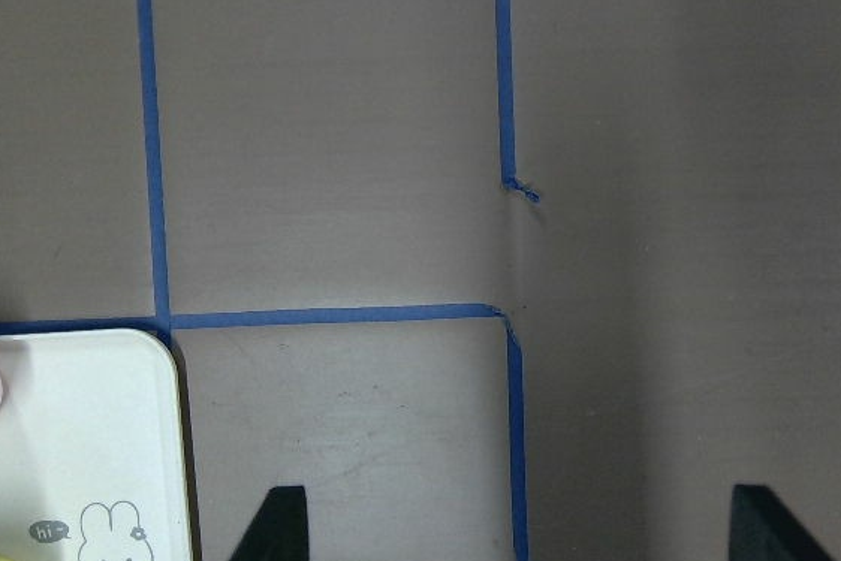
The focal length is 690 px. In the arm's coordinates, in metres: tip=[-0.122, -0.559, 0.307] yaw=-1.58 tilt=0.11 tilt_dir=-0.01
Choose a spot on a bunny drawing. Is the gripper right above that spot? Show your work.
Bunny drawing: at (114, 554)
Where the gripper would land: (495, 333)
Gap right in the picture ≈ -0.270 m
Gap up in the picture ≈ -0.148 m
Picture right, in the arm's axes = (cos(yaw), sin(yaw)) = (cos(-1.58), sin(-1.58)) = (-0.009, -1.000)
Picture up, in the arm's axes = (-sin(yaw), cos(yaw)) = (1.000, -0.009)
Move = gap right * picture right + gap up * picture up = -0.270 * (-0.009, -1.000) + (-0.148) * (1.000, -0.009) = (-0.146, 0.271) m
Goal = tip + move = (-0.122, -0.559) + (-0.146, 0.271) = (-0.268, -0.288) m
Distance to move = sqrt((-0.146)^2 + 0.271^2) = 0.308 m
Lined up (within 0.02 m)? 0.308 >= 0.02, so no
